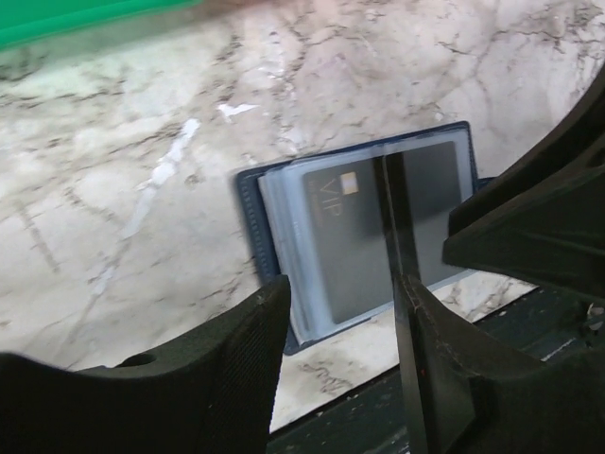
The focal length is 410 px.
(1) How much more must the gripper move forward for its fingers to be level with the dark grey VIP card near (339, 186)?
Solution: About 3.1 inches.
(2) Is the gripper's aim off the dark grey VIP card near (339, 186) by no more than 0.6 inches? (Y/N)
Solution: N.
